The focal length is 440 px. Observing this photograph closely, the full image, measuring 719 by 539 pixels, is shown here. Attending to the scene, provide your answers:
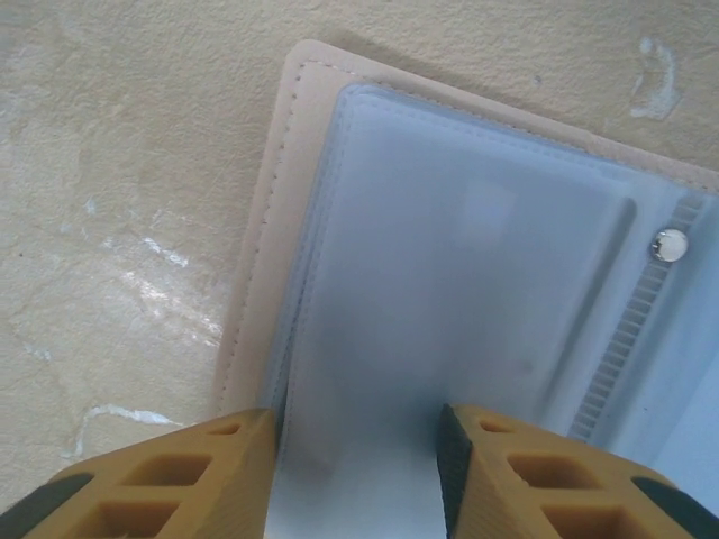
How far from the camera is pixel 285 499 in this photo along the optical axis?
0.340 ft

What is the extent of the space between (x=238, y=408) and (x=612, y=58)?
10.7cm

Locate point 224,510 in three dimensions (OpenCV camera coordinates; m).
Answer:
(-0.018, 0.034, 0.061)

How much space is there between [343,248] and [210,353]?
0.130 feet

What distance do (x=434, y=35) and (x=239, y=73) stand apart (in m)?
0.039

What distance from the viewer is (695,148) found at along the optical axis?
0.286 feet

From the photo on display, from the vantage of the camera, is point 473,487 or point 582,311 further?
point 582,311

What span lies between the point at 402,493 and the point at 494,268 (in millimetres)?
57

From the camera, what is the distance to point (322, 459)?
10.2cm

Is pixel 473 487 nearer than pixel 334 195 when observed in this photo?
Yes

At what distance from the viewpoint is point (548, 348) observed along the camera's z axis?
0.311 feet

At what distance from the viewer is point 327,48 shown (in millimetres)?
87

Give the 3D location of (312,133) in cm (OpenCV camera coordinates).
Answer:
(-0.9, -2.7, 9.0)

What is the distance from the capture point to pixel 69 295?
10.0cm

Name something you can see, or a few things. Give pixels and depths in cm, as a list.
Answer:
- card holder (253, 282): 9.7 cm

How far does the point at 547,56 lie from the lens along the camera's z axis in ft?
0.280

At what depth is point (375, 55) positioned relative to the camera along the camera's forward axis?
0.284 ft
